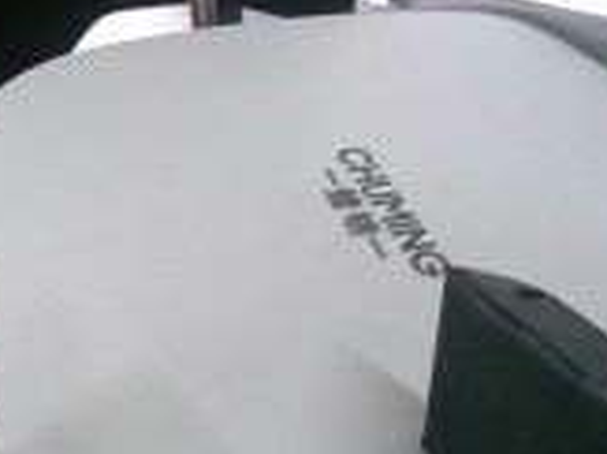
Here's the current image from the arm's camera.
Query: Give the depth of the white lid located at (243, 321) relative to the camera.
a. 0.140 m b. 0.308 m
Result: a. 0.140 m
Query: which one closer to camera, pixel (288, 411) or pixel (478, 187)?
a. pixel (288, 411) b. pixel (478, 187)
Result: a. pixel (288, 411)
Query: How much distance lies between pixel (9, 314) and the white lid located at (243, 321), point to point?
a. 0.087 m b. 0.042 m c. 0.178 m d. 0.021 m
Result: b. 0.042 m
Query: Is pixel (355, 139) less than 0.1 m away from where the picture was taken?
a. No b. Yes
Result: a. No
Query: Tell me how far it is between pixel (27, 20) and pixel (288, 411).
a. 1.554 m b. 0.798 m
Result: a. 1.554 m
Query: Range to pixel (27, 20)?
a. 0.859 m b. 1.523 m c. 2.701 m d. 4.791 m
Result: b. 1.523 m
